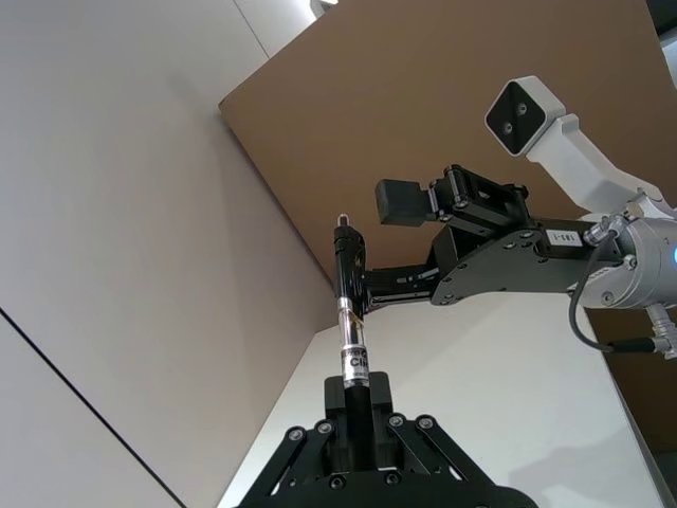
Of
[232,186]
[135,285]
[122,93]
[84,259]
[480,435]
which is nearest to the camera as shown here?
[480,435]

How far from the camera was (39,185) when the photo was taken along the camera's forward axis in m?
0.500

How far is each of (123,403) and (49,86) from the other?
1.369 ft

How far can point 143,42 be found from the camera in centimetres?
68.1

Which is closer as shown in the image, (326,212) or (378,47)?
(378,47)

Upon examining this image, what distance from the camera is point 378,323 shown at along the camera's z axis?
2.475ft

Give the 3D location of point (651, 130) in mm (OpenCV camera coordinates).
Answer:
(449, -169, 597)

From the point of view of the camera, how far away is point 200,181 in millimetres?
712

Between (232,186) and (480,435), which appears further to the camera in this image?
(232,186)

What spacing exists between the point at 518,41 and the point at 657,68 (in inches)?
7.29

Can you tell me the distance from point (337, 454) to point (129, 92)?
0.665 m

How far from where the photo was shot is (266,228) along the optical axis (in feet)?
2.673

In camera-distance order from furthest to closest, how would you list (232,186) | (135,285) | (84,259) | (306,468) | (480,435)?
(232,186) > (135,285) > (84,259) > (480,435) > (306,468)

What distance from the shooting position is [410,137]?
70.6 centimetres

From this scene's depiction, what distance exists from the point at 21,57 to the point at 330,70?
42.8 centimetres

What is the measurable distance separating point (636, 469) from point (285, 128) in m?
0.682

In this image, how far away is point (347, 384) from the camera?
6.46 inches

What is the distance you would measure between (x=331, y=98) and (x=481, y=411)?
0.540 m

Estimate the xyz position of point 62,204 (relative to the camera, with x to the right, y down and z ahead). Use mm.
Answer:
(-347, -54, 516)

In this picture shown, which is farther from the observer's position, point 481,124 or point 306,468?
point 481,124

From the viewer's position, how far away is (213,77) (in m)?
0.805

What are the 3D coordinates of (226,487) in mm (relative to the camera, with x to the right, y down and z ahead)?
(-157, 331, 571)

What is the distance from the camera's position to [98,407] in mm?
481
